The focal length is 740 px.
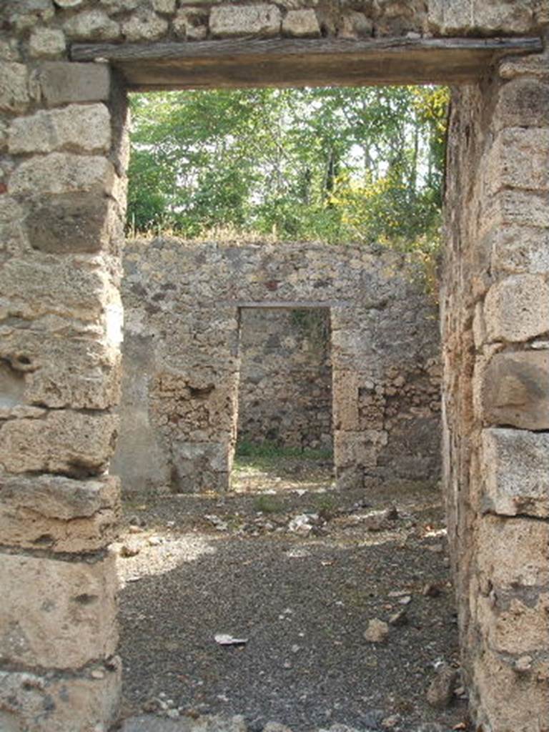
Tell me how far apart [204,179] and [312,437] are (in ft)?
29.2

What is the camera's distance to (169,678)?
359cm

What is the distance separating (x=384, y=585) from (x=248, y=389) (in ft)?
27.5

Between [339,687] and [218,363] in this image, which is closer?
[339,687]

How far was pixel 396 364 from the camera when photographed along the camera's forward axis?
8.94m

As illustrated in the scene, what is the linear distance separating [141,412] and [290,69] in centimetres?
629

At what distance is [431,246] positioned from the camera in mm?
8648

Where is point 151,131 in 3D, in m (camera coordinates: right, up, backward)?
(-3.25, 6.17, -19.41)

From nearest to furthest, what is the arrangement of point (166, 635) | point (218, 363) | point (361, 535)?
1. point (166, 635)
2. point (361, 535)
3. point (218, 363)

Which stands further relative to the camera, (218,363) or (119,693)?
(218,363)

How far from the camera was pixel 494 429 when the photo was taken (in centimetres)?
283

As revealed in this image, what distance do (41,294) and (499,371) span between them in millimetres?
1857

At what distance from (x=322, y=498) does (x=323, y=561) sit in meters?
2.76

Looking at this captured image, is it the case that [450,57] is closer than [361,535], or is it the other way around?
[450,57]

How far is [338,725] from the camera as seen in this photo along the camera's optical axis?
3146 mm

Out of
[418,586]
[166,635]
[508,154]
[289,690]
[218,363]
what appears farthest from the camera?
[218,363]

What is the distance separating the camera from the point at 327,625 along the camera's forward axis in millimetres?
4332

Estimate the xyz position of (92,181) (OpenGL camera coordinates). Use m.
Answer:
(-0.75, 0.76, -3.03)

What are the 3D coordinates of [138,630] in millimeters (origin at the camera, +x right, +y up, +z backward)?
(-780, -1517, -4219)

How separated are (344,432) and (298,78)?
6.11 m

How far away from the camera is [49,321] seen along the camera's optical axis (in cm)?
303

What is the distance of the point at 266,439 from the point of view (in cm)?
1317

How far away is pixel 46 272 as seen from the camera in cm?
303
